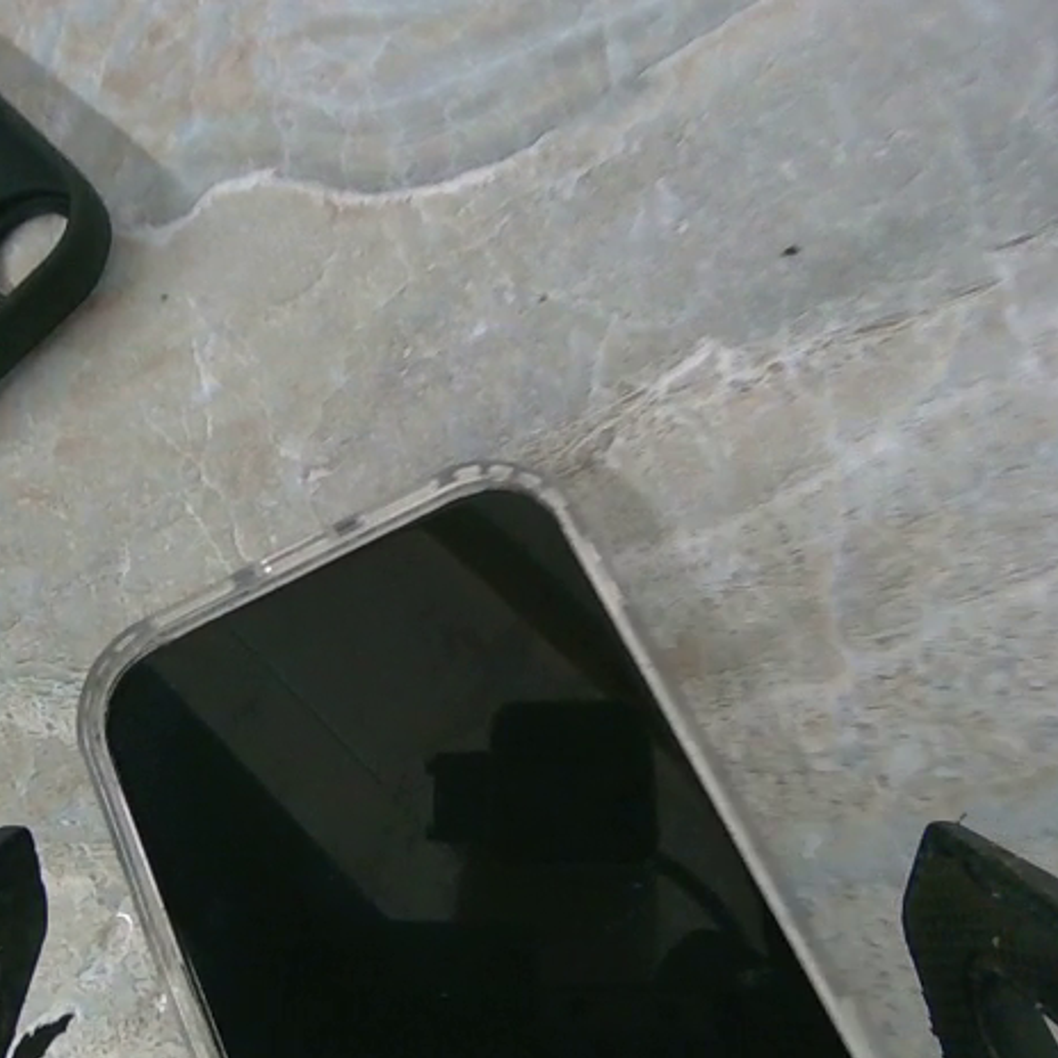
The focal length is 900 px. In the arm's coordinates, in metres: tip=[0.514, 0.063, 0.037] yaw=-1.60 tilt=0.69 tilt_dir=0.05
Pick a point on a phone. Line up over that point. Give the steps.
Phone: at (473, 822)
Where the gripper would land: (486, 857)
Error right in the picture ≈ -0.002 m
Error up in the picture ≈ 0.004 m
Picture right, in the arm's axes = (cos(yaw), sin(yaw)) = (cos(-1.60), sin(-1.60)) = (-0.029, -1.000)
Picture up, in the arm's axes = (-sin(yaw), cos(yaw)) = (1.000, -0.029)
Move = error right × picture right + error up × picture up = -0.002 × (-0.029, -1.000) + 0.004 × (1.000, -0.029) = (0.004, 0.002) m
Target = tip + move = (0.514, 0.063) + (0.004, 0.002) = (0.518, 0.065) m
Distance to move = √(0.004² + 0.002²) = 0.004 m
Lined up before the move (within 0.02 m)? 0.004 < 0.02, so yes
